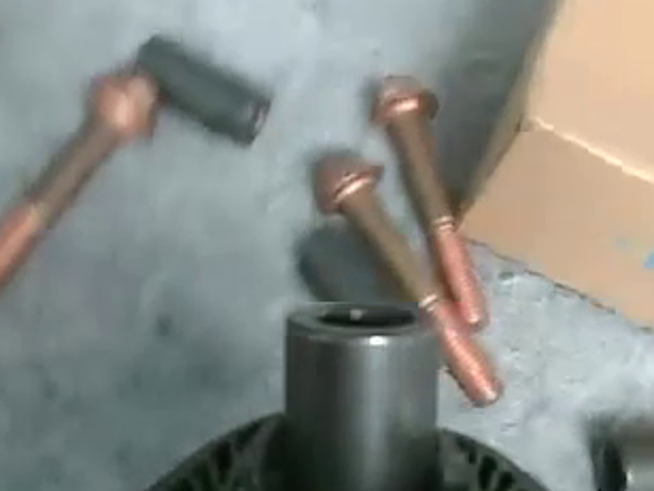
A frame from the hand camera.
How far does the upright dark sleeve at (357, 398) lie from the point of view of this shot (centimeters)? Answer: That's 10.4 centimeters.
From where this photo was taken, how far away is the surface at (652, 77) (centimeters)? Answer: 30.6 centimeters.
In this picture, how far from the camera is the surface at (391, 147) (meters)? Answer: It's roughly 0.272 meters from the lens.
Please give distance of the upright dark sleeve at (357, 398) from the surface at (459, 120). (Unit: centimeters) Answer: They're about 19.1 centimeters apart.
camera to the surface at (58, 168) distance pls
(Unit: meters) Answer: Approximately 0.238 meters.
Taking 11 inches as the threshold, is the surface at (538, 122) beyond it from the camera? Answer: no
